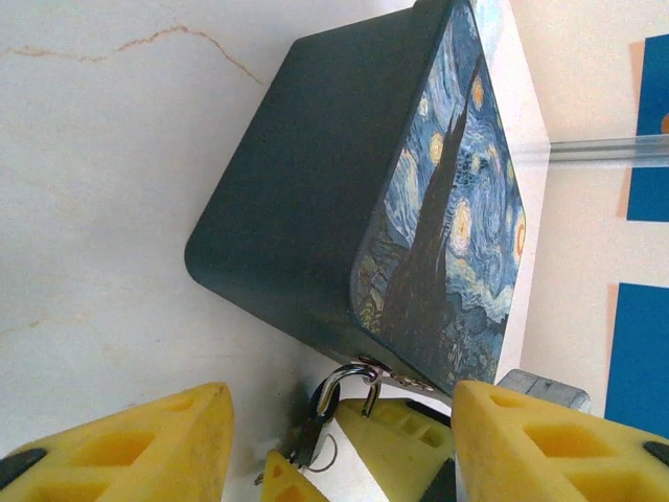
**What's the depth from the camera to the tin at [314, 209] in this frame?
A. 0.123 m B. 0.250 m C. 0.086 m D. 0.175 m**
A. 0.123 m

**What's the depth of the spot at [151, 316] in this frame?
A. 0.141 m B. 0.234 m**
A. 0.141 m

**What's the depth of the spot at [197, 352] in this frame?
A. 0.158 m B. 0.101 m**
A. 0.158 m

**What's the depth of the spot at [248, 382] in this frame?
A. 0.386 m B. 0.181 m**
B. 0.181 m

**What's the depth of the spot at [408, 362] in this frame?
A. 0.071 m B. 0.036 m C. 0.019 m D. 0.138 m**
D. 0.138 m

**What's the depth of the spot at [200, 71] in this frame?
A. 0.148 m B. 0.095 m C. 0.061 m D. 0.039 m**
A. 0.148 m

